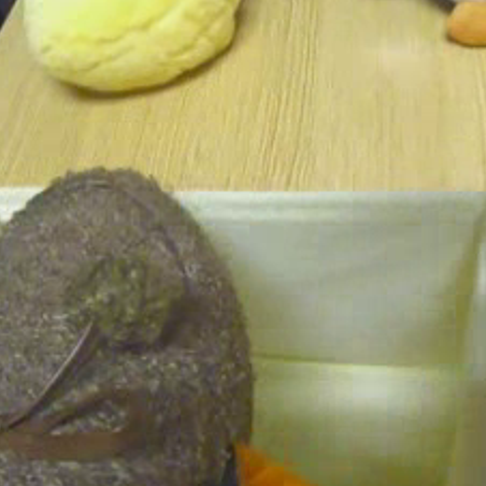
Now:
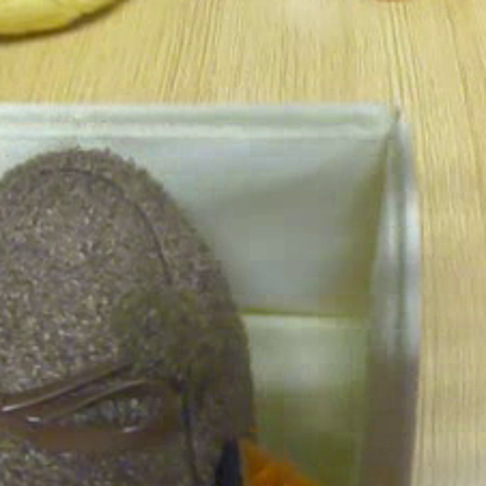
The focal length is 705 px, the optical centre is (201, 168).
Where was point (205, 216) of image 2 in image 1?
[305, 278]
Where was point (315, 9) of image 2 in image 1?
[407, 59]
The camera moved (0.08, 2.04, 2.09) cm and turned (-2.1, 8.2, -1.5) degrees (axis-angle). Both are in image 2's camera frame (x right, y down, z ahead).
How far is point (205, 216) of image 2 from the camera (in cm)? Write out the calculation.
Match in image 1: (305, 278)
Lens distortion: too large to triangulate
Depth ≈ 24.1 cm
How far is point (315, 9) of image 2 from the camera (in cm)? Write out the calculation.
Match in image 1: (407, 59)
Lens distortion: too large to triangulate
Depth ≈ 45.9 cm
